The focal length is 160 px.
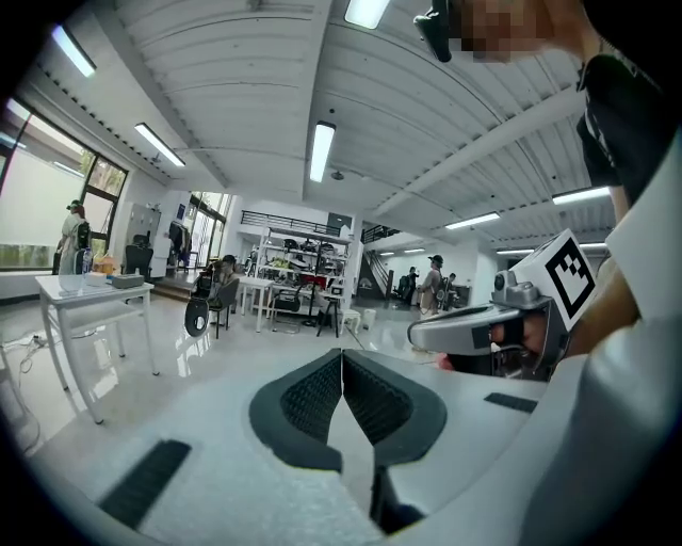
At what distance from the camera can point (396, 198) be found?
3083mm

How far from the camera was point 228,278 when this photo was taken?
1.883 metres

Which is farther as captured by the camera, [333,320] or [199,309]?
[333,320]

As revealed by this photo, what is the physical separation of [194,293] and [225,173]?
9.582 ft

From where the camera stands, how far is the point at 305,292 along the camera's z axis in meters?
3.287

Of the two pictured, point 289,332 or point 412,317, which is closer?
point 289,332

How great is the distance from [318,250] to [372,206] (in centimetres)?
183.0

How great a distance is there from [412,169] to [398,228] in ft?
7.578

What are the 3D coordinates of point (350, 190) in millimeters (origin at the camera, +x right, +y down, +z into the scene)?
(223, -1734, 3284)

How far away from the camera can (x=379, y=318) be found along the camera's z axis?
174.38 inches

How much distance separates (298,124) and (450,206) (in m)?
3.276

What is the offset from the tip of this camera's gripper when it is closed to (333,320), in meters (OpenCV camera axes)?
(-0.146, 0.972, 3.051)

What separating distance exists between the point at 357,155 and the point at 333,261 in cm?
217.8

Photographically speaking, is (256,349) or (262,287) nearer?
(256,349)

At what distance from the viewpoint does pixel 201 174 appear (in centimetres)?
278.4

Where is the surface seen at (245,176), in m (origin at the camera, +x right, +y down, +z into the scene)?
(-2.120, -2.107, 3.020)

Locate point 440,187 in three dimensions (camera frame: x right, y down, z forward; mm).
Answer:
(1820, -1496, 2438)

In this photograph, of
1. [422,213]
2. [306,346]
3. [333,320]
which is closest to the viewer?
[306,346]

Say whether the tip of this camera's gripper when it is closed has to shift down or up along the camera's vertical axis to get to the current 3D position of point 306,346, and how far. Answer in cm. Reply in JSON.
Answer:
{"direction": "down", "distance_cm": 105.8}

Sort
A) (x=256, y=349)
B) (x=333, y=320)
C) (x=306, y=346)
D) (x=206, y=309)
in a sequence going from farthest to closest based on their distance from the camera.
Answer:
(x=333, y=320), (x=306, y=346), (x=256, y=349), (x=206, y=309)

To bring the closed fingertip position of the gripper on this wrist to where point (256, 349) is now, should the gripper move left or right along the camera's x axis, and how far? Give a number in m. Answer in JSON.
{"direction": "left", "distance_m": 1.074}

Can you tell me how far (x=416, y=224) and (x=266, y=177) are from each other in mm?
4185

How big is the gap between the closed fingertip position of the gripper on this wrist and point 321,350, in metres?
2.303

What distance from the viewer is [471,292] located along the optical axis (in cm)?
399.5

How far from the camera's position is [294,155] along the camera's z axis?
226.6 cm

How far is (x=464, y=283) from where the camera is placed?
4301 millimetres

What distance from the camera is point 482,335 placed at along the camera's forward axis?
9.8cm
